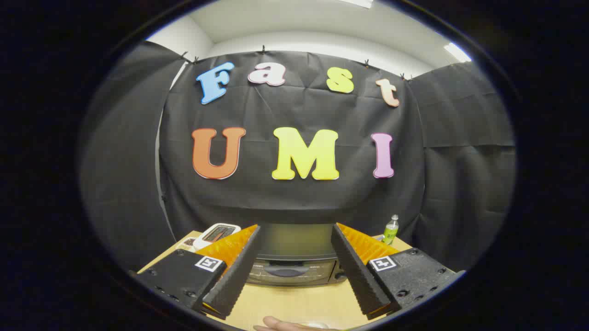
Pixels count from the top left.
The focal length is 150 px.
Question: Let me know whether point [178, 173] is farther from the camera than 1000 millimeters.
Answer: No.

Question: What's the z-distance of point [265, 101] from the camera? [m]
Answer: Roughly 0.76 meters.

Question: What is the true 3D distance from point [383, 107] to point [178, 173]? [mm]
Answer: Roughly 1352 millimeters.

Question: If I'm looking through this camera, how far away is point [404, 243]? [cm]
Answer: Roughly 53 centimeters.

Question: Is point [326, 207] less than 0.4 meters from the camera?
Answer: No.

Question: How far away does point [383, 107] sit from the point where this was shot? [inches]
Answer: Roughly 32 inches.

